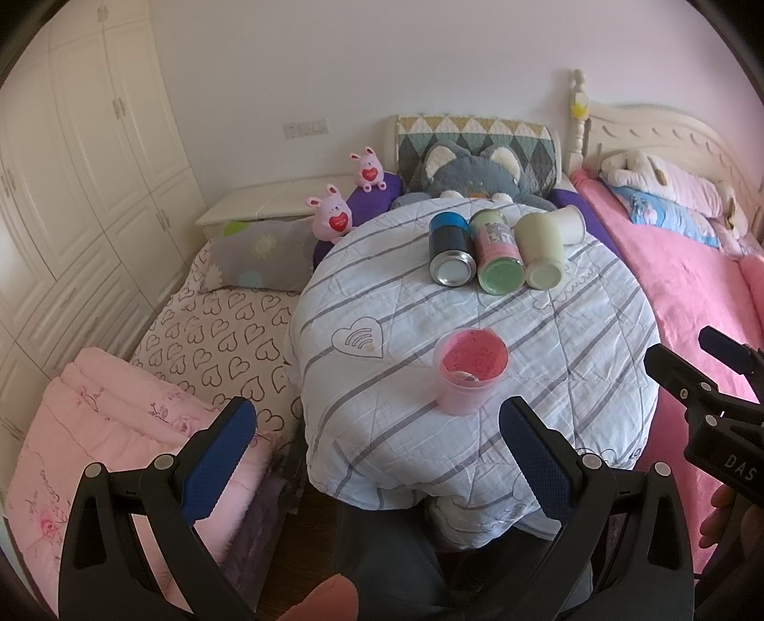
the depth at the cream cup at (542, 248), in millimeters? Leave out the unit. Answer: 350
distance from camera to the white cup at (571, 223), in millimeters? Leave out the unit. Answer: 398
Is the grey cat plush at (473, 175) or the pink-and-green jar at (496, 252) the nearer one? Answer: pink-and-green jar
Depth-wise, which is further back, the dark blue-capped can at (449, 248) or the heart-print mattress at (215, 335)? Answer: heart-print mattress
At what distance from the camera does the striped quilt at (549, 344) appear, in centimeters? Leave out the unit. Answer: 31.4
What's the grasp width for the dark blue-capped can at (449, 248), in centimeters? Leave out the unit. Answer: 6.0
